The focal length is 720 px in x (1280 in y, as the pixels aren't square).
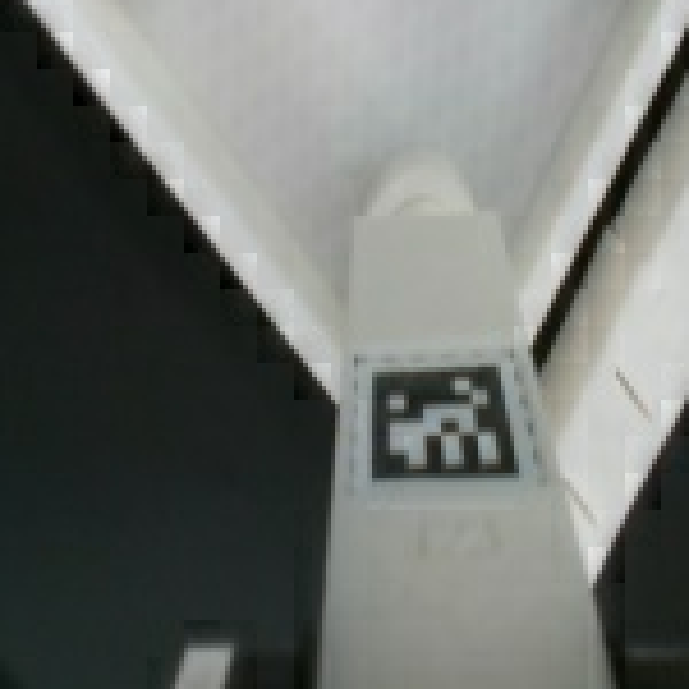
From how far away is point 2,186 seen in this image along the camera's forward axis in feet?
0.664

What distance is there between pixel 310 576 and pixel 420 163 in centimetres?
7.5

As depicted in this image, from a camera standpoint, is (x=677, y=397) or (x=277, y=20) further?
(x=277, y=20)

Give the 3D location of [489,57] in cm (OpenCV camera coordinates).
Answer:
(3.8, -4.2, 18.7)

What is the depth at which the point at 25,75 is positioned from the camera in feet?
0.648

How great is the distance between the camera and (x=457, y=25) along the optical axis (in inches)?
7.34

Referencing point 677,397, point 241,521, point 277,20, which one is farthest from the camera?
point 241,521

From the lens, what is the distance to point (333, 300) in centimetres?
19.3

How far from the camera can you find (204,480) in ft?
0.691

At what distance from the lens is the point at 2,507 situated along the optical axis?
0.216 metres

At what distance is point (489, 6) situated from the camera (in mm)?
185

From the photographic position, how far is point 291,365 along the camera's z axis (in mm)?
204

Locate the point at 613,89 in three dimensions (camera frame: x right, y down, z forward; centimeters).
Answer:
(6.7, -3.6, 17.4)

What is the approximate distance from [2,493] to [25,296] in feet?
0.110

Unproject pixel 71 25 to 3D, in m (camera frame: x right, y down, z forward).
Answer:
(-0.063, -0.041, 0.173)

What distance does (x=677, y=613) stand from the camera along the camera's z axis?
207mm

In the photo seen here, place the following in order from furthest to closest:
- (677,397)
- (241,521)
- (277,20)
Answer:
1. (241,521)
2. (277,20)
3. (677,397)

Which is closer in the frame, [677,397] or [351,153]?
[677,397]

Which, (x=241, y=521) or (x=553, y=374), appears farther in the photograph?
(x=241, y=521)

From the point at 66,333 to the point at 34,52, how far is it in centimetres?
4.2

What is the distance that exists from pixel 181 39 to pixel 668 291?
0.127 m

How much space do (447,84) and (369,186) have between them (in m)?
0.026

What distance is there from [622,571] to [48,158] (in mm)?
172
